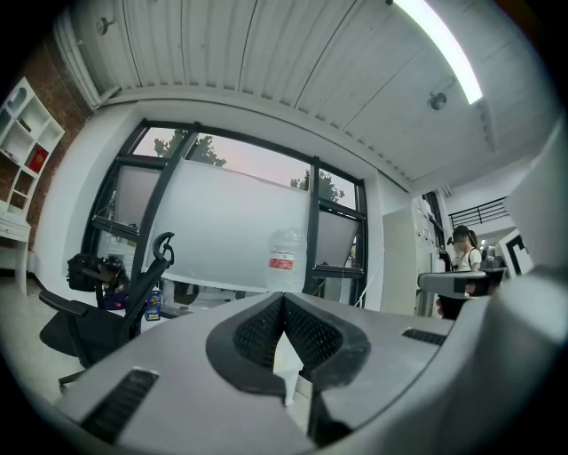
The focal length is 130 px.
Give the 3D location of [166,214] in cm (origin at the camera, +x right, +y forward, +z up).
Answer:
(-117.1, 110.6, 13.1)

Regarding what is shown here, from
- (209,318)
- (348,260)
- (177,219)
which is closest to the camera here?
(209,318)

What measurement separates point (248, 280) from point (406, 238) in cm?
178.0

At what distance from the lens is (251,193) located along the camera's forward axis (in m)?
1.407

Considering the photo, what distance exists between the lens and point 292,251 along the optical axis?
2.656 ft

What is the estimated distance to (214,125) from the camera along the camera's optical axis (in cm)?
135.0

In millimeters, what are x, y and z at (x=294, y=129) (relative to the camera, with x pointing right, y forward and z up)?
(139, 1390, 1172)

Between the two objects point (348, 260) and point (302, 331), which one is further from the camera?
point (348, 260)

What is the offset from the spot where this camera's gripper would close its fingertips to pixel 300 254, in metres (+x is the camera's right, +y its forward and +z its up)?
(0.104, 0.719, -0.117)

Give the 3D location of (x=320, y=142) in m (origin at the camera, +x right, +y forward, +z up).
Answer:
(0.491, 1.522, 1.090)

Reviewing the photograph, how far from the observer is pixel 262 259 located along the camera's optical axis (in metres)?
1.329

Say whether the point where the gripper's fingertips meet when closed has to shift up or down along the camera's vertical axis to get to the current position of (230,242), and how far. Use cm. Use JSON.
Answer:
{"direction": "down", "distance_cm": 9.0}

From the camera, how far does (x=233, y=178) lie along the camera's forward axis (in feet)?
4.529

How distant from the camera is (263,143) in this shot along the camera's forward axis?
61.71 inches

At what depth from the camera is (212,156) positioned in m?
1.366

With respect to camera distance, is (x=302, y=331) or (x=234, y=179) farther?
(x=234, y=179)

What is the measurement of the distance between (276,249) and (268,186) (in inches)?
35.45

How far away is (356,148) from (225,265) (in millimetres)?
2205

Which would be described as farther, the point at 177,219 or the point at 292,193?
the point at 292,193

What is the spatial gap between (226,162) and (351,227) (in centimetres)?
183.8

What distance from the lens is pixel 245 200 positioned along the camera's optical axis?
1374 mm

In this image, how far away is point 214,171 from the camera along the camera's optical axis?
1325mm

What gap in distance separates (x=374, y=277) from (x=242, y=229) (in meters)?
1.701

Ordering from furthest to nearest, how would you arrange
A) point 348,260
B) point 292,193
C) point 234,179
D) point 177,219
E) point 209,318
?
point 348,260 → point 292,193 → point 234,179 → point 177,219 → point 209,318

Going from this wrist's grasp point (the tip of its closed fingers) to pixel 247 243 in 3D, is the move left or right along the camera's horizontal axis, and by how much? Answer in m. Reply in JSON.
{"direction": "left", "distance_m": 0.360}

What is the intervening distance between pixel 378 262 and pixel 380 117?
6.078 feet

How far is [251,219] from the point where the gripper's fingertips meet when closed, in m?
1.298
